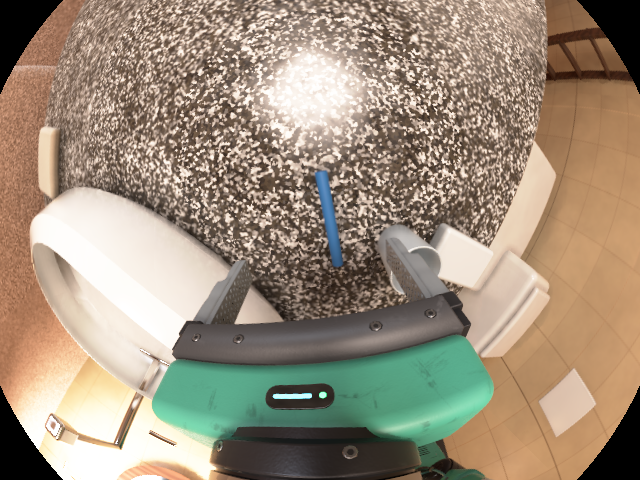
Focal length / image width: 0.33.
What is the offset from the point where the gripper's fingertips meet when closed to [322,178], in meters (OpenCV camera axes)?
(0.006, -0.088, 0.077)

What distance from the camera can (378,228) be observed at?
0.284 meters

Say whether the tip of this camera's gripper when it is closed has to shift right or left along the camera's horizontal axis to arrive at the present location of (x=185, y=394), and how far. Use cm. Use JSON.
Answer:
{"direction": "left", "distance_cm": 4.0}

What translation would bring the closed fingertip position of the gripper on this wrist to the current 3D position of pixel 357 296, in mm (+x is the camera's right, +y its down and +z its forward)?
(64, 76, 169)

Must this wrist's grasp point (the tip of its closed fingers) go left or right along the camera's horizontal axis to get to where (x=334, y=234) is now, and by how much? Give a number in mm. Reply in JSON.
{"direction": "right", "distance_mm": 22}

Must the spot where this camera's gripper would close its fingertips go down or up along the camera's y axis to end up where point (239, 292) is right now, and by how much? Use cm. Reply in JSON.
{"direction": "down", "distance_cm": 2.1}

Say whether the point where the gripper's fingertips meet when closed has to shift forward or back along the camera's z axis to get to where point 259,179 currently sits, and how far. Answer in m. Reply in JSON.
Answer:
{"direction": "forward", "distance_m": 0.090}

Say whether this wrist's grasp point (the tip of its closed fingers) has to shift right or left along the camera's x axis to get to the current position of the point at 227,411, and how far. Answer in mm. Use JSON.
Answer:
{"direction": "left", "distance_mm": 23}

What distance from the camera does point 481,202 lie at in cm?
26.6

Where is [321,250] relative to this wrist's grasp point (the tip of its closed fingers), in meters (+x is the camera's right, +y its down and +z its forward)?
(0.005, -0.002, 0.133)

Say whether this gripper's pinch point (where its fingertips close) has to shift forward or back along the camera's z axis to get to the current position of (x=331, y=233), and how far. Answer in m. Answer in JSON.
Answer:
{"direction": "forward", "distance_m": 0.107}

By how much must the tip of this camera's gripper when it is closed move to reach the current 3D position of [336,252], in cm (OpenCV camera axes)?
(2.5, 0.0, 11.8)

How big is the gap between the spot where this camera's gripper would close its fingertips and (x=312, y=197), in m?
0.124

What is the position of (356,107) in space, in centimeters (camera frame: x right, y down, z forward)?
(4.4, -15.9, 21.8)

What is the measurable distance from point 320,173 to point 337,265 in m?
0.126

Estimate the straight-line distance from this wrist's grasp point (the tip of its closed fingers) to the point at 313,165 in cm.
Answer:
13.7

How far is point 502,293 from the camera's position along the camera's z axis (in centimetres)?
70.9

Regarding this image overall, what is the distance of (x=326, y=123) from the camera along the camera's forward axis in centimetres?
22.7
